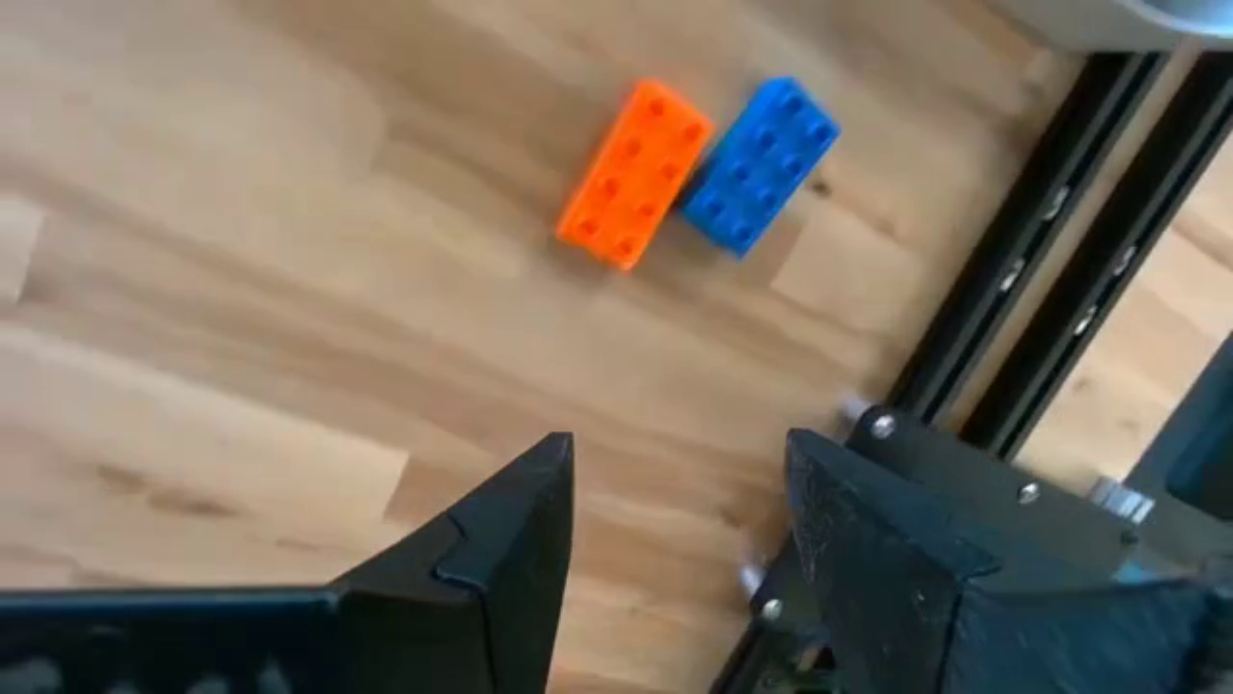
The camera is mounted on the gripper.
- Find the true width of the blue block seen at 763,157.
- approx. 35 mm
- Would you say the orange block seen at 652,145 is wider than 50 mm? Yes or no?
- no
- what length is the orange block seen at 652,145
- approx. 64 mm
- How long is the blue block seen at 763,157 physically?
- approx. 65 mm
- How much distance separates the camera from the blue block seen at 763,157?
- approx. 240 mm
